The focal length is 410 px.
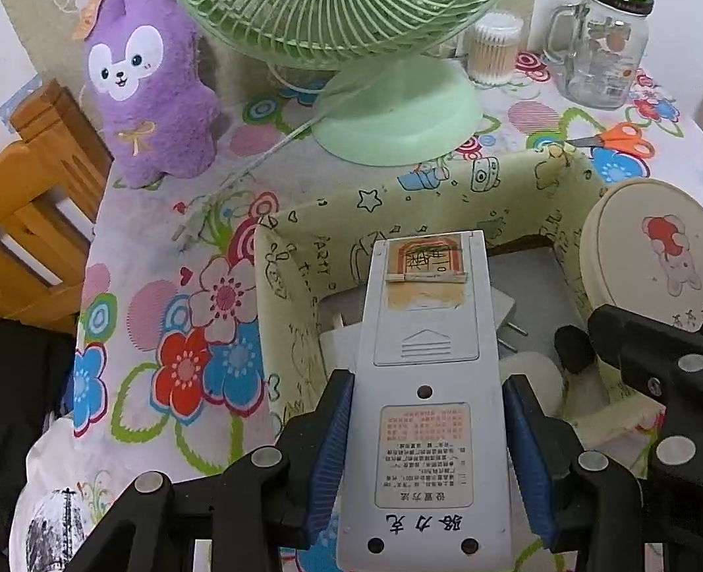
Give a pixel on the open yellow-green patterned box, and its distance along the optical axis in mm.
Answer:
(290, 265), 231 mm

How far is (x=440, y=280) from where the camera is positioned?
0.138 meters

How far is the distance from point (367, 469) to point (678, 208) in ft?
0.465

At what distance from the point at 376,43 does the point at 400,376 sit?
203 mm

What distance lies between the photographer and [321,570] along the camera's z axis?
0.686ft

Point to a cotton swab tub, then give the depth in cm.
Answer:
(495, 47), 34.5 cm

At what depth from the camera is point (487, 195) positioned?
0.221 meters

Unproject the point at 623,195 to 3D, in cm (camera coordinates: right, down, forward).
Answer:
(9.5, -3.2, 11.7)

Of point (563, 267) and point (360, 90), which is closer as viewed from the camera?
point (563, 267)

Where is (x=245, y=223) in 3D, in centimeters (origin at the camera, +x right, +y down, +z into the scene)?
(-9.5, -5.3, 34.6)

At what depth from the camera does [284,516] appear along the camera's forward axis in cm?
6.8

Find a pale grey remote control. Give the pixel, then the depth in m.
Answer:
[425, 390], 0.111 m

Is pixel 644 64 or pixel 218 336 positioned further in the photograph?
pixel 644 64

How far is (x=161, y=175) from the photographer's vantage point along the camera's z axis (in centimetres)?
39.8

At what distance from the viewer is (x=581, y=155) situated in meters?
0.200

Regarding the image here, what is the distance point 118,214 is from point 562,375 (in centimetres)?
44.8

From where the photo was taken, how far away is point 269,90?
1.433 feet

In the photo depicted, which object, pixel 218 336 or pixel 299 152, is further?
pixel 299 152

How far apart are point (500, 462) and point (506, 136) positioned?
33.7 centimetres

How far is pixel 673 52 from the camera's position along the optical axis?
41.5 cm

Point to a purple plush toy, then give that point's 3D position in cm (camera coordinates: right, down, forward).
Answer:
(149,80), at (-19.3, -18.0, 30.2)
